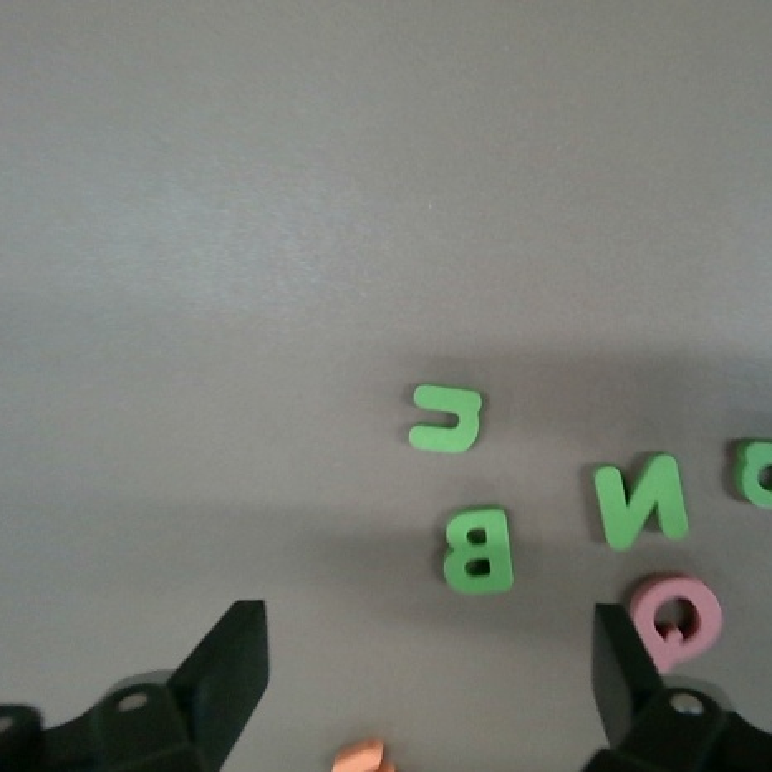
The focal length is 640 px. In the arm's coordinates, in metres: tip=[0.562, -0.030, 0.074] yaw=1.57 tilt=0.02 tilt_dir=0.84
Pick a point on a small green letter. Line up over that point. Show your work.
Small green letter: pixel (476, 567)
Spot straight below the gripper: (438, 548)
Offset right in the picture ≈ 0.014 m
Offset up in the picture ≈ -0.007 m
Picture right, in the arm's axes = (cos(yaw), sin(yaw)) = (cos(1.57), sin(1.57)) = (0.001, 1.000)
Picture up, in the arm's axes = (-sin(yaw), cos(yaw)) = (-1.000, 0.001)
Move = offset right * picture right + offset up * picture up = 0.014 * (0.001, 1.000) + (-0.007) * (-1.000, 0.001) = (0.007, 0.014) m
Target = tip + move = (0.562, -0.030) + (0.007, 0.014) = (0.569, -0.016) m
Distance to move = sqrt(0.007^2 + 0.014^2) = 0.016 m
Lined up to begin with (within 0.02 m)? 0.016 < 0.02, so yes
